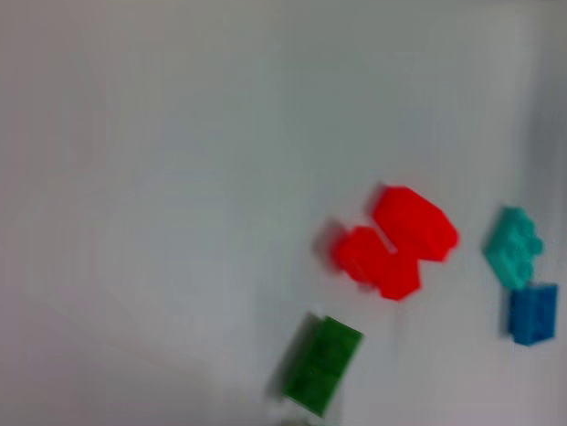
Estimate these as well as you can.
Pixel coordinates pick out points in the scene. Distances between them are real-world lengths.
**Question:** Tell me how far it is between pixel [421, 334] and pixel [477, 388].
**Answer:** 6.1 cm

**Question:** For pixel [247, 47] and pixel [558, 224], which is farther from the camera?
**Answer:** Pixel [558, 224]

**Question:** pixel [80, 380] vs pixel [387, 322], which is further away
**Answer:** Pixel [387, 322]

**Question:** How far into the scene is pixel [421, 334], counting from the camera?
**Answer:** 25.1 cm

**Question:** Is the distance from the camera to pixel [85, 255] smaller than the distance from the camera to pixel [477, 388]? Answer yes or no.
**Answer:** Yes

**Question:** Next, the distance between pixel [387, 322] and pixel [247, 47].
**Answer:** 12.6 cm

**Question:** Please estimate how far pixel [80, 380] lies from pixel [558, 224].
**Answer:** 29.2 cm

